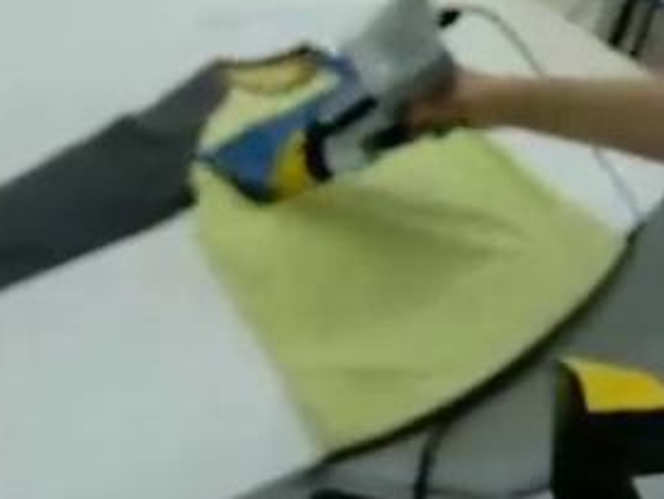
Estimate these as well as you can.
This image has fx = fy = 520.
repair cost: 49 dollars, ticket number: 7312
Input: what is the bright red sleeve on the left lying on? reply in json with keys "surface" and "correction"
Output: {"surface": "white tabletop", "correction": "the sleeve is dark grey, not bright red"}
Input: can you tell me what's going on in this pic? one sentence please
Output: a blurry shot of someone holding a grey, blue and yellow tool against a yellow-green garment with a dark grey sleeve, spread out on a white table.
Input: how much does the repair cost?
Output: the repair costs 49 dollars.
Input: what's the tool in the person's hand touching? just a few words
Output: the yellow-green garment
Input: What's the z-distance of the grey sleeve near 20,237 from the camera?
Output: about 36.0cm
